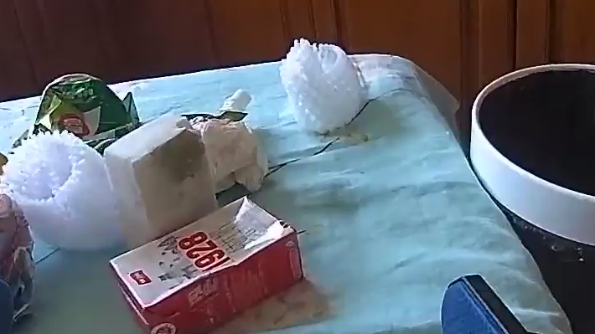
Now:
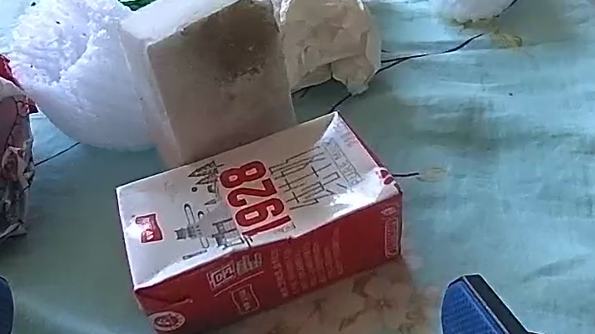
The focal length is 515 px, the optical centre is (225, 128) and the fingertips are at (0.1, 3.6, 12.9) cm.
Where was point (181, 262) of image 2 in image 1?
[169, 290]
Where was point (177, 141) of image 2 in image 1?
[149, 225]
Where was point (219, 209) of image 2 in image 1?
[182, 261]
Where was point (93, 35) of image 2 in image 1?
[75, 164]
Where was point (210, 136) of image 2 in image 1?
[168, 220]
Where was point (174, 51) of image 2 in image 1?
[148, 165]
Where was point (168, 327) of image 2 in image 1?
out of view
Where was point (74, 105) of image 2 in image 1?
[63, 214]
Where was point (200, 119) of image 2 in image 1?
[163, 209]
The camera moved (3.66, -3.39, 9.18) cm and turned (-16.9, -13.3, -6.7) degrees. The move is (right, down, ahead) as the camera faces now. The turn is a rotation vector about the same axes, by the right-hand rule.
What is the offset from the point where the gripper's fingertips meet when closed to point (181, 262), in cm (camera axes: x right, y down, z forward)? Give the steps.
Same point in image 1: (169, 290)
Lens distortion: small
Corrected for the turn = (169, 290) rotated by (16.9, 13.3, 6.7) degrees = (280, 132)
Disparity in y = 132 - 262 = -130 px
Pixels from centre = 132 - 128 = 4 px
Depth = (focal length * move down - pixels from centre * move ahead) / disparity = (515 * (-3.39) - 4 * 9.18) / (-130) = (-1745.85 - 36.72) / (-130) = -1782.57 / (-130) = 13.7 cm
Right of the camera = (x - centre x) * depth / focal length = (181 - 225) * 13.7 / 515 = -1.2 cm
Down from the camera = (y - centre y) * depth / focal length = (262 - 128) * 13.7 / 515 = 3.6 cm
From the fingertips = (right, down, depth) - fingertips = (-1.2, 3.6, 13.7) - (0.1, 3.6, 12.9) = (-1.3, 0.0, 0.8) cm
Is that point where the fingertips would close? maybe
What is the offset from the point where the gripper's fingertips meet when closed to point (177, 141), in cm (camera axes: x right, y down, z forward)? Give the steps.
Same point in image 1: (149, 225)
Lens distortion: small
Corrected for the turn = (149, 225) rotated by (16.9, 13.3, 6.7) degrees = (268, 69)
Disparity in x = 268 - 177 = 91 px
Pixels from centre = 268 - 225 = 43 px
Depth = (focal length * move right - pixels from centre * move ahead) / disparity = (515 * 3.66 - 43 * 9.18) / 91 = (1884.9 - 394.74) / 91 = 1490.16 / 91 = 16.4 cm
Right of the camera = (x - centre x) * depth / focal length = (177 - 225) * 16.4 / 515 = -1.5 cm
Down from the camera = (y - centre y) * depth / focal length = (141 - 128) * 16.4 / 515 = 0.4 cm
From the fingertips = (right, down, depth) - fingertips = (-1.5, 0.4, 16.4) - (0.1, 3.6, 12.9) = (-1.6, -3.2, 3.5) cm
Is that point where the fingertips would close? no
